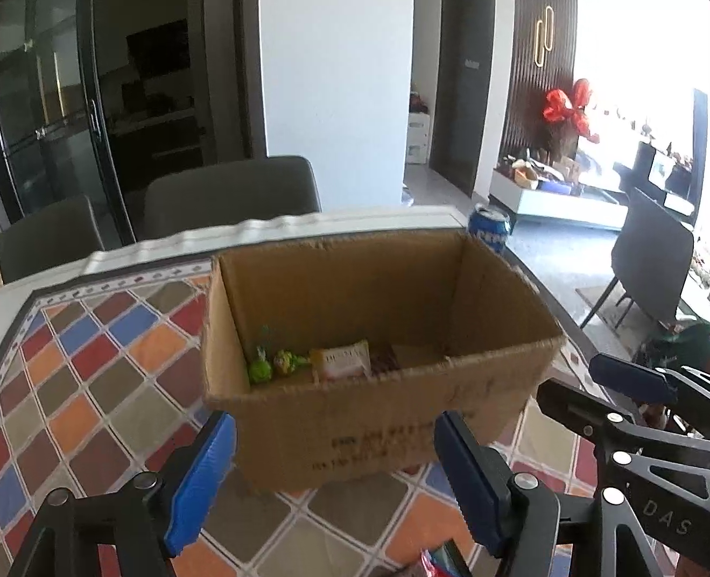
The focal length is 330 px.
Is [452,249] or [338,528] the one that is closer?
[338,528]

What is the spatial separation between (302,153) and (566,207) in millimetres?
2047

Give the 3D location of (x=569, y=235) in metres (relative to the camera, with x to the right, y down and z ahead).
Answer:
(1.826, -0.505, 2.382)

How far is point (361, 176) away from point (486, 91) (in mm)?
1803

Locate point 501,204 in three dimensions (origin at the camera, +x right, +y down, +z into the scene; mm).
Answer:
(1101, -654, 2266)

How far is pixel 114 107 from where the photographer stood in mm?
2320

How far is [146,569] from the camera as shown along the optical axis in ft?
0.119

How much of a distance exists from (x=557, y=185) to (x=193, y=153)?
309.3 cm

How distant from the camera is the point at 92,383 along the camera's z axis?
0.301 m

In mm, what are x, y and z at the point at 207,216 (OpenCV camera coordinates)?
(-294, -152, 613)

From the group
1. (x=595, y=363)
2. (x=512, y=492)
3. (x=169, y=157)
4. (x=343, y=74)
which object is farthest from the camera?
(x=169, y=157)

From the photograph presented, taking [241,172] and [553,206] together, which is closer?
[241,172]

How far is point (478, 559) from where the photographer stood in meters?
0.188

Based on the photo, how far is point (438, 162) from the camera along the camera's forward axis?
3314 millimetres

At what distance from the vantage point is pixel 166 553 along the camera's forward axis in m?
0.046

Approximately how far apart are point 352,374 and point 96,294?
46.7cm

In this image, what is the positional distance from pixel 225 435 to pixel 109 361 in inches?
14.13

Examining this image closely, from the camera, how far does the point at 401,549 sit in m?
0.199

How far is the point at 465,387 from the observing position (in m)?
0.180

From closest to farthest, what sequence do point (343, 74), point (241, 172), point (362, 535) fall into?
point (362, 535), point (241, 172), point (343, 74)

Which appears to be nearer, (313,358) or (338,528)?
(338,528)

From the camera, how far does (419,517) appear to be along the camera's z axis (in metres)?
0.222

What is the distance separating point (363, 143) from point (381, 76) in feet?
1.005
